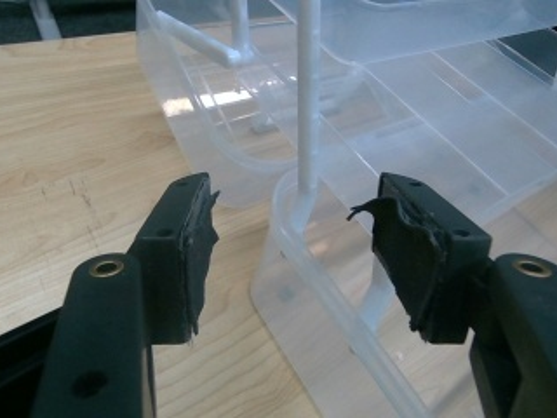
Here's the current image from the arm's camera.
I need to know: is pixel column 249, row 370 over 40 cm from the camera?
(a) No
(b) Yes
(a)
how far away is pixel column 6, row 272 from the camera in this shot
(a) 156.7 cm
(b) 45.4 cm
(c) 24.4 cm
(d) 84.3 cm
(c)
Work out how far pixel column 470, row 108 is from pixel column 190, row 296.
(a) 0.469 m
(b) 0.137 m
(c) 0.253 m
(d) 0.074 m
(c)
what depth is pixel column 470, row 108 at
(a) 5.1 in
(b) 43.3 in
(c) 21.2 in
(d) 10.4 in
(d)
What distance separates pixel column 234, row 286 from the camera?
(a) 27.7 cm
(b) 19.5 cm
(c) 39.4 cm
(a)
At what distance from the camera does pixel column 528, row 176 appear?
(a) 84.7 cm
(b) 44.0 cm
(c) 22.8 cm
(c)
